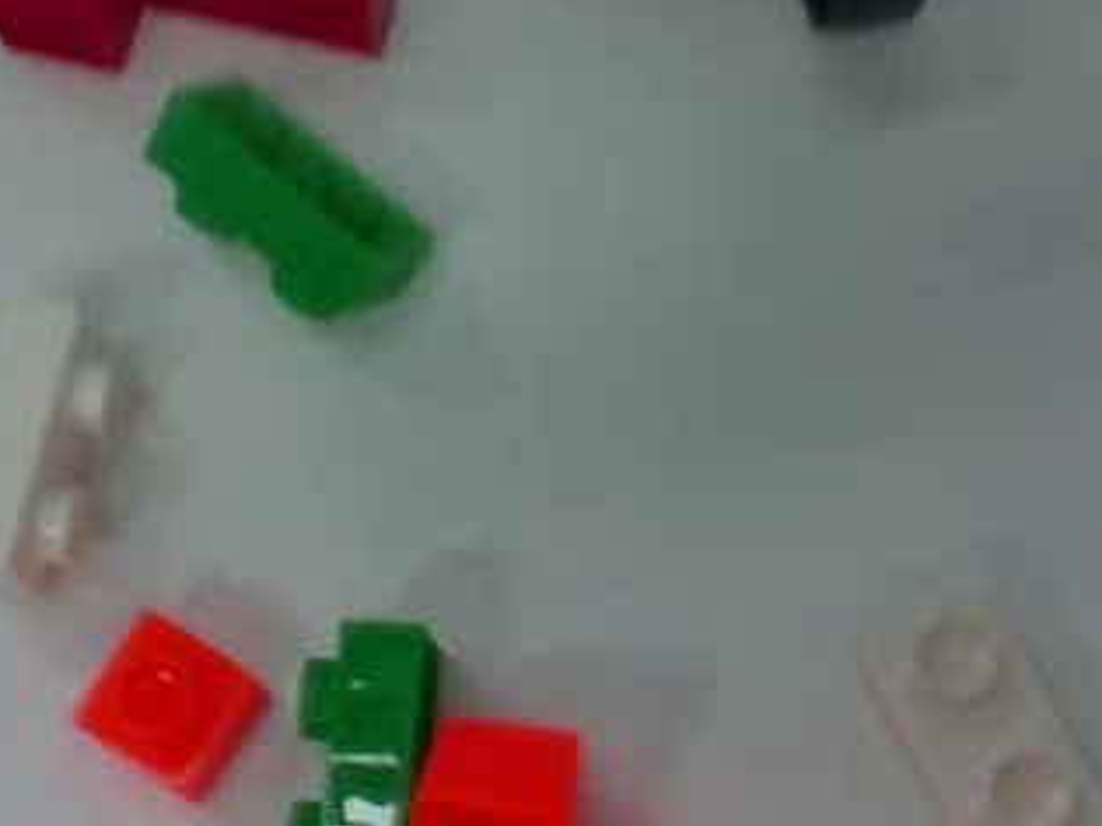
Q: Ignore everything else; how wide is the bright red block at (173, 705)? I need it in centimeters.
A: It's about 1.7 centimeters across.
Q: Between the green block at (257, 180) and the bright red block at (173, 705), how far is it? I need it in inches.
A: Somewhere around 2.4 inches.
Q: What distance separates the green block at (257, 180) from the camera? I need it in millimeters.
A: I'd say 245 millimeters.
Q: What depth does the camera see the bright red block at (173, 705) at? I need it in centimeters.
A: Estimated at 23.6 centimeters.
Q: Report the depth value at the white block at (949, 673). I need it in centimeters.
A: Depth: 23.7 centimeters.
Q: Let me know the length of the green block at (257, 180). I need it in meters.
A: That's around 0.034 meters.
